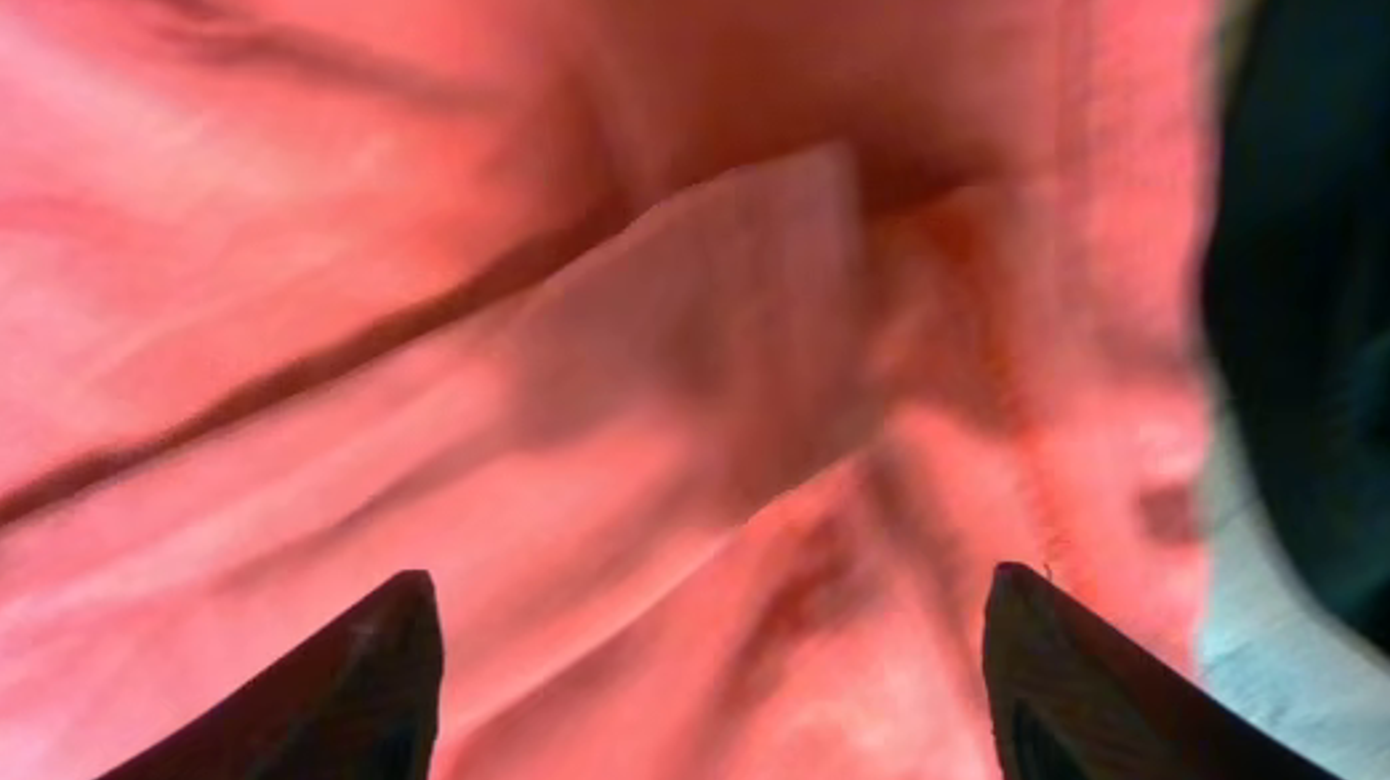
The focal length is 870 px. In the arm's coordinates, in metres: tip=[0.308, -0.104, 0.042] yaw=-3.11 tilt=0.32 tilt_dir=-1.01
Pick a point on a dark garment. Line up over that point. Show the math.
Dark garment: pixel (1386, 270)
Going straight down, the gripper lands at: (758, 483)
Error right in the picture ≈ 0.085 m
Error up in the picture ≈ 0.038 m
Picture right, in the arm's axes = (cos(yaw), sin(yaw)) = (cos(-3.11), sin(-3.11)) = (-1.000, -0.032)
Picture up, in the arm's axes = (-sin(yaw), cos(yaw)) = (0.032, -1.000)
Move = error right * picture right + error up * picture up = 0.085 * (-1.000, -0.032) + 0.038 * (0.032, -1.000) = (-0.084, -0.041) m
Target = tip + move = (0.308, -0.104) + (-0.084, -0.041) = (0.224, -0.145) m
Distance to move = sqrt((-0.084)^2 + (-0.041)^2) = 0.093 m
Lined up to begin with (within 0.02 m)? 0.093 >= 0.02, so no
